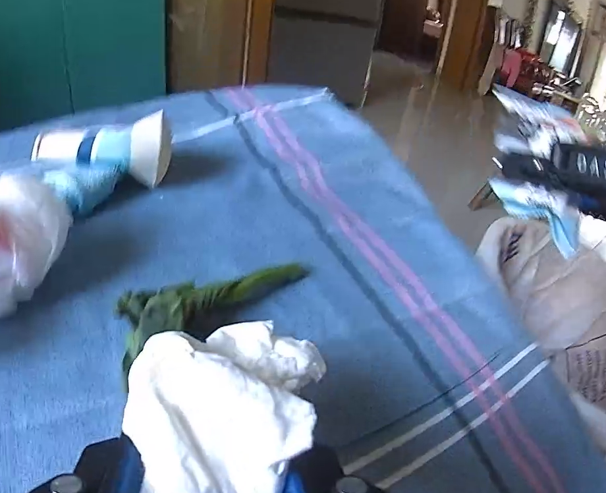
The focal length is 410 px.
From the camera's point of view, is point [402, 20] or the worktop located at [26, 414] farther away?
point [402, 20]
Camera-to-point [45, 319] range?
approximately 6.8 inches
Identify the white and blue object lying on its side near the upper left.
It looks like a paper cup.
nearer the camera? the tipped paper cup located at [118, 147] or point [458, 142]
the tipped paper cup located at [118, 147]
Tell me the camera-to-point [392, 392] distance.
approximately 7.2 inches
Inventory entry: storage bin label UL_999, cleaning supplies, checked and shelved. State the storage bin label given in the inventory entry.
UL_999
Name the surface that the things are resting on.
A blue cloth with pink, white and dark stripes
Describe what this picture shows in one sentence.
A gripper holds crumpled white tissue over a cloth-covered surface with a dark green leafy-looking item, a cup on its side and a plastic bag, with a room behind.
